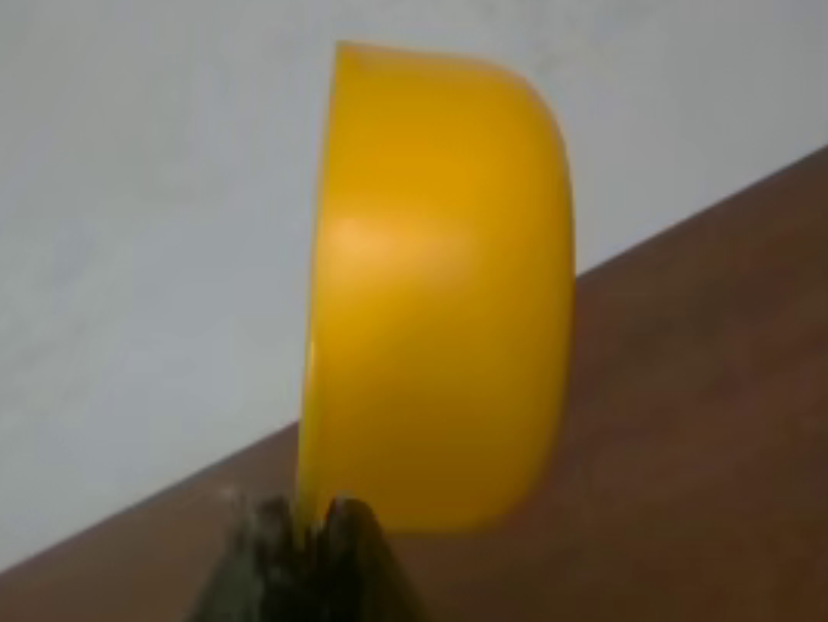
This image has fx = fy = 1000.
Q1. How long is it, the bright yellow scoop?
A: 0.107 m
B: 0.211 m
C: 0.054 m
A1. C

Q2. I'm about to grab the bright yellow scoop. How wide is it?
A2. 0.029 m

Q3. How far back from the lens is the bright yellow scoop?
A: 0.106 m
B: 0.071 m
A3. A

